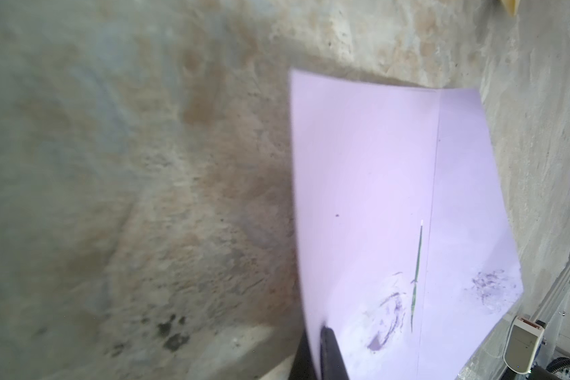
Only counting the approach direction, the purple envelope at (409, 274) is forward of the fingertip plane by 3 cm.
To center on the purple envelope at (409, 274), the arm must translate right.
